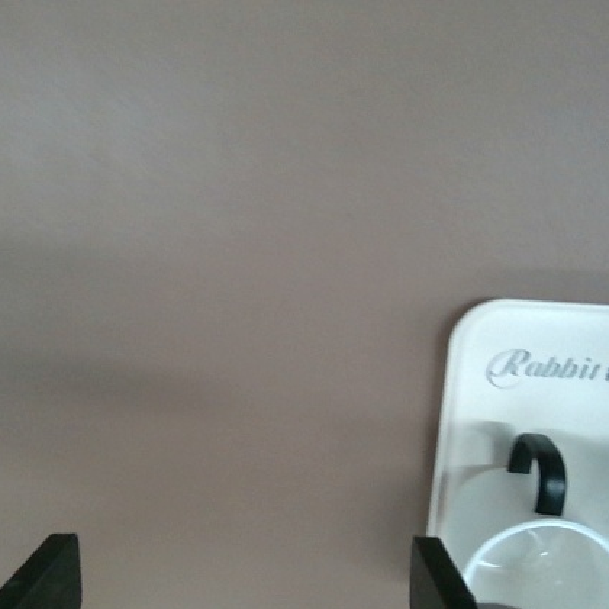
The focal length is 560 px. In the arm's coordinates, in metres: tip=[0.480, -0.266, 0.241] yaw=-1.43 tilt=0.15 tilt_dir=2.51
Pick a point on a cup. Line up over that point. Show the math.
Cup: pixel (544, 564)
Where the gripper would land: (302, 373)
Gap right in the picture ~ 0.177 m
Gap up in the picture ~ -0.144 m
Picture right, in the arm's axes = (cos(yaw), sin(yaw)) = (cos(-1.43), sin(-1.43)) = (0.140, -0.990)
Picture up, in the arm's axes = (-sin(yaw), cos(yaw)) = (0.990, 0.140)
Move = gap right * picture right + gap up * picture up = 0.177 * (0.140, -0.990) + (-0.144) * (0.990, 0.140) = (-0.118, -0.195) m
Target = tip + move = (0.480, -0.266) + (-0.118, -0.195) = (0.362, -0.461) m
Length of the move = sqrt((-0.118)**2 + (-0.195)**2) = 0.228 m
Lined up before the move (within 0.02 m)? 0.228 >= 0.02, so no
